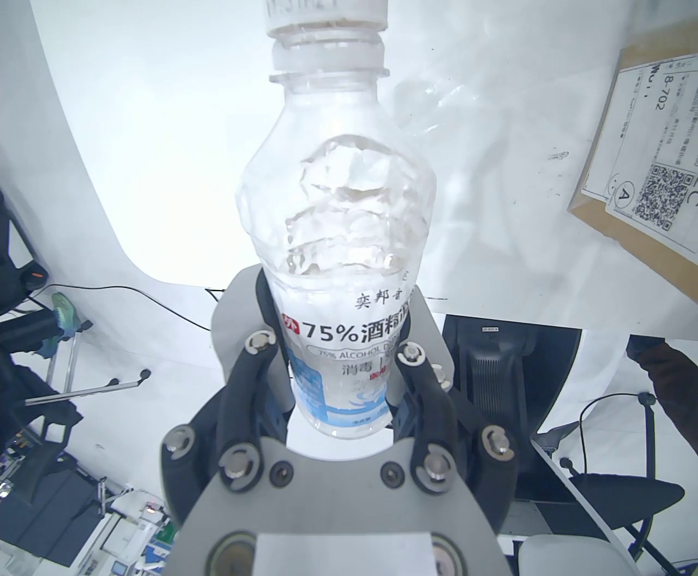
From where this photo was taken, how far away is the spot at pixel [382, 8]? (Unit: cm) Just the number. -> 6.1
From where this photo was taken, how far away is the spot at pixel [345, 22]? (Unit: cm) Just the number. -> 5.7
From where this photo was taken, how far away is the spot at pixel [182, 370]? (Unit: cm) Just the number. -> 155.9
